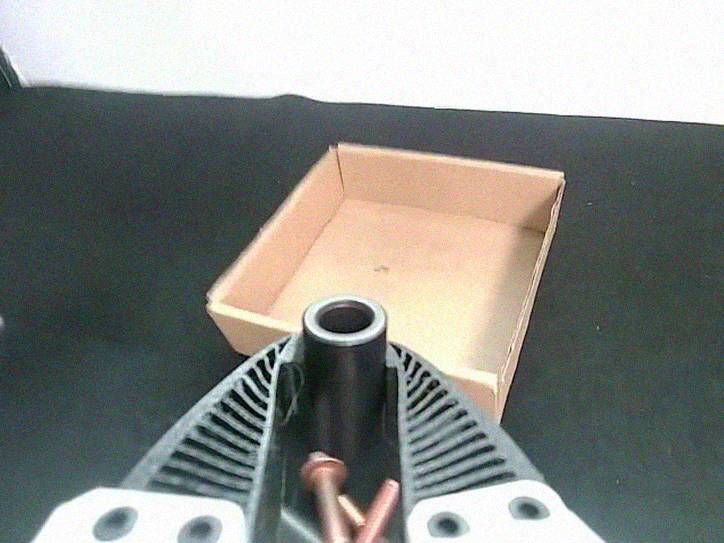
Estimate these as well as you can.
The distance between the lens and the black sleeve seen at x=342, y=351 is 115 millimetres.
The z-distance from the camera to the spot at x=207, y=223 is 400 millimetres.
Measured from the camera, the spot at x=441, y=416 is 103 millimetres away.
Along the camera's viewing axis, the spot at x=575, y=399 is 250 millimetres out.
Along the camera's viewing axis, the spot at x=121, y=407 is 299 millimetres out.
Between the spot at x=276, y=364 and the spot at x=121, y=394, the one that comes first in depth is the spot at x=276, y=364.
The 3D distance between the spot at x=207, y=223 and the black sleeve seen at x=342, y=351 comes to 311 millimetres.
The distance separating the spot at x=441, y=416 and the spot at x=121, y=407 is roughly 254 millimetres.
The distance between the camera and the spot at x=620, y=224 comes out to 326 millimetres.
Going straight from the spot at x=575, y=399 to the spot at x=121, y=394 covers 252 millimetres.
